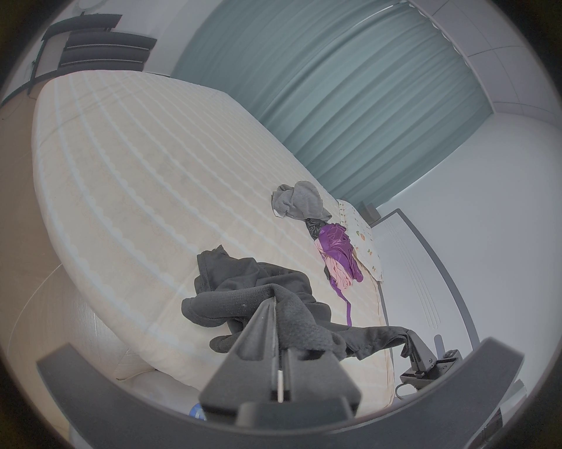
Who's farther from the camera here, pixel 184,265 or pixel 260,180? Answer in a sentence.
Pixel 260,180 is more distant.

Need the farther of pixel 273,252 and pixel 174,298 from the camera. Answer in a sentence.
Pixel 273,252 is the more distant one.

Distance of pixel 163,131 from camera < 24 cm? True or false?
False.

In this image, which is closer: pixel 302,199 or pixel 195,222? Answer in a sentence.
The nearer one is pixel 195,222.

